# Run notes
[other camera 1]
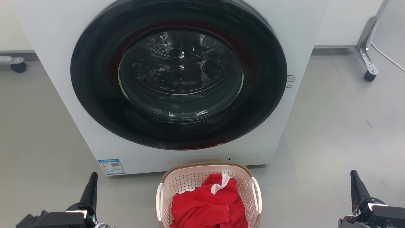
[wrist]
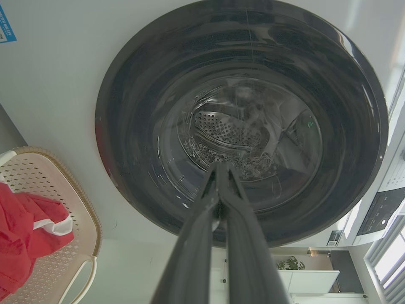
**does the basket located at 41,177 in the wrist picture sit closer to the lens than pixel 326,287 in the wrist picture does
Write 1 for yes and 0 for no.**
1

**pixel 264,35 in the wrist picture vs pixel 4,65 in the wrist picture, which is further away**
Pixel 4,65 in the wrist picture

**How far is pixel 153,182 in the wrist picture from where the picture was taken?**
16.9 inches

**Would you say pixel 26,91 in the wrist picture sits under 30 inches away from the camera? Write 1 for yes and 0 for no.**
1

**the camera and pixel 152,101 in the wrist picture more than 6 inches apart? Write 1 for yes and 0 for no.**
1

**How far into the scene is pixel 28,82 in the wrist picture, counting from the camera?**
14.7 inches

